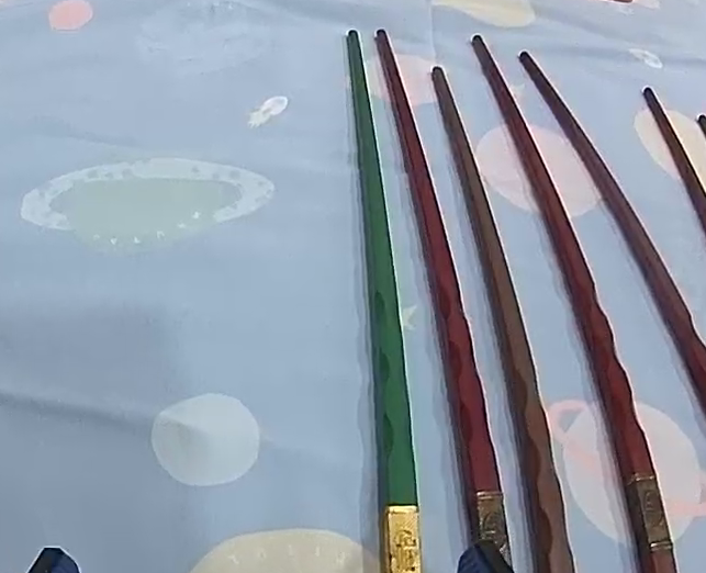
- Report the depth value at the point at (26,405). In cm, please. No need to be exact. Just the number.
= 15
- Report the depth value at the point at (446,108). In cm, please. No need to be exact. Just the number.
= 24
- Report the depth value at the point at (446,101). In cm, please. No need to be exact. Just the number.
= 24
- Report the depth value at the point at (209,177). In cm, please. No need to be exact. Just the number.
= 20
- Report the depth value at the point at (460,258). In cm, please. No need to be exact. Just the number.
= 19
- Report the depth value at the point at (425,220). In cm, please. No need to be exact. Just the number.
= 20
